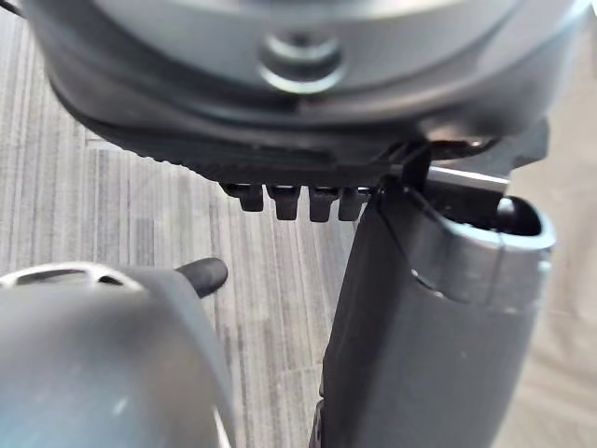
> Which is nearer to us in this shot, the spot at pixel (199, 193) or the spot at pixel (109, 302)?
The spot at pixel (109, 302).
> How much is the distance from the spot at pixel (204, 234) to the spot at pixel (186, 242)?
3.7 cm.
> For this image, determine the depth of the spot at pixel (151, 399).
7.0 cm.
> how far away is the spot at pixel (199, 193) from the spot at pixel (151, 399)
54.8 cm.
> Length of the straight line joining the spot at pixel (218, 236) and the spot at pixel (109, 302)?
50.1 cm.
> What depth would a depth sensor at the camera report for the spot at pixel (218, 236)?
57.0 cm.
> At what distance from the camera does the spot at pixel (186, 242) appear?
55.0 cm.
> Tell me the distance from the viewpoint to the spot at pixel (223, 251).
56.9 cm.
